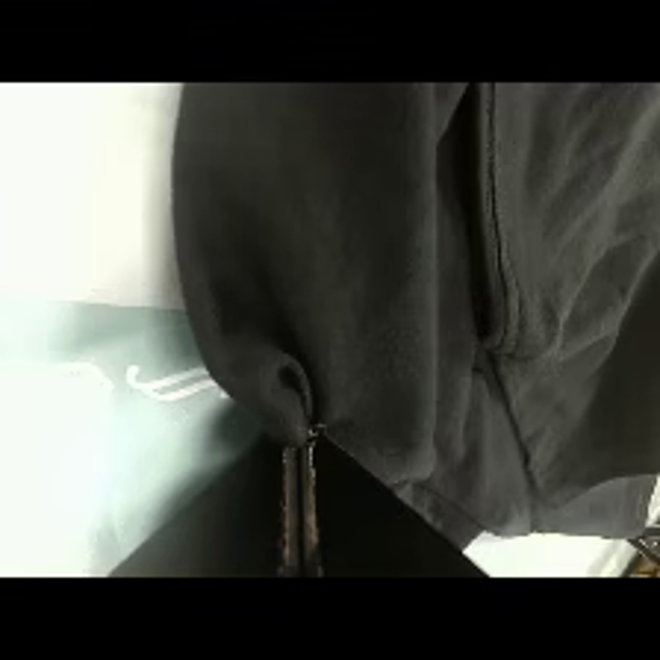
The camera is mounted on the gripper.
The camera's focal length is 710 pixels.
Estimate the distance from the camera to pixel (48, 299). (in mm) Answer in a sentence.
Its depth is about 142 millimetres.
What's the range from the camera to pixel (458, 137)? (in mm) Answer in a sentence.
Its depth is about 211 millimetres.
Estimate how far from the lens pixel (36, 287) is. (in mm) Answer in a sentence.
I'd estimate 140 millimetres.
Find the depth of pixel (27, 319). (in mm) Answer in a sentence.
Pixel (27, 319) sits about 141 millimetres away.
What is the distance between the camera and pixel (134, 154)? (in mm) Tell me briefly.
Maybe 141 millimetres.
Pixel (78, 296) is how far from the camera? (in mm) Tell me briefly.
146 millimetres or so.
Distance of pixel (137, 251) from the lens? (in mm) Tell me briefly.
Somewhere near 151 millimetres.
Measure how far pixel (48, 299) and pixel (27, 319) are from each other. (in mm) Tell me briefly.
6 millimetres or so.
